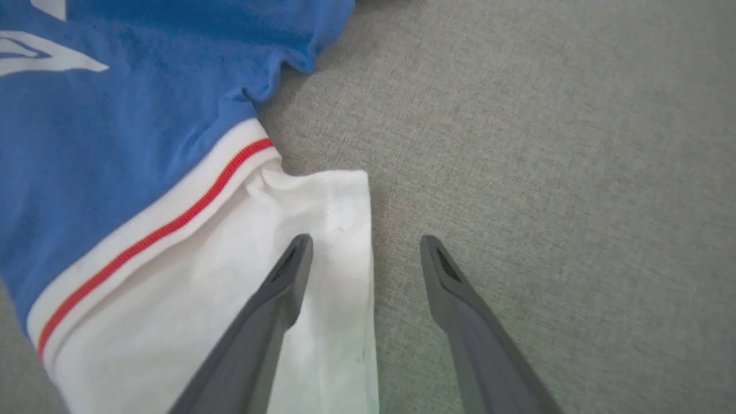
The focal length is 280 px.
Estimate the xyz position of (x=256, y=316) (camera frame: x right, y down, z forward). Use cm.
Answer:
(-2.8, 2.8, 7.3)

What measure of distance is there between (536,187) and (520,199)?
10 mm

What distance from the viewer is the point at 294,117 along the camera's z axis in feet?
0.446

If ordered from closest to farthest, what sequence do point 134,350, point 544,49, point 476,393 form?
point 476,393 → point 134,350 → point 544,49

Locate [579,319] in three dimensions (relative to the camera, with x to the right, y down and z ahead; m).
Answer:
(0.090, 0.047, 0.115)

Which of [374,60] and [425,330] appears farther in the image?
[374,60]

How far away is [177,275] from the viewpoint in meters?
0.108

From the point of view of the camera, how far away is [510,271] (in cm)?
12.0

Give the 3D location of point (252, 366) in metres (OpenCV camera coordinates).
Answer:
(-0.025, 0.036, 0.063)

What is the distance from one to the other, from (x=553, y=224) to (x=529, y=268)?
0.023 metres

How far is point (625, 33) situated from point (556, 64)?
0.068m

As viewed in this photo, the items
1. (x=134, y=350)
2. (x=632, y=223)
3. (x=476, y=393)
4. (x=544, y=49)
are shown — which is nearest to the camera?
(x=476, y=393)

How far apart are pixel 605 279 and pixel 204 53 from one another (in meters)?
0.206

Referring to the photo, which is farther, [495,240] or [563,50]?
[563,50]

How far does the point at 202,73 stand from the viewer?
0.127 metres

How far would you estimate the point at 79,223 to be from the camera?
104mm

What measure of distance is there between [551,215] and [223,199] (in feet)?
0.453

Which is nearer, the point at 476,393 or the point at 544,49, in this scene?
the point at 476,393

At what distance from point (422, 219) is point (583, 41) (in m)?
0.152

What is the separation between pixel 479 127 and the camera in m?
0.137

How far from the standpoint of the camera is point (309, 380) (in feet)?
0.334

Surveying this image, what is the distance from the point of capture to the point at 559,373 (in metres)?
0.111

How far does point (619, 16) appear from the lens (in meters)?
0.175
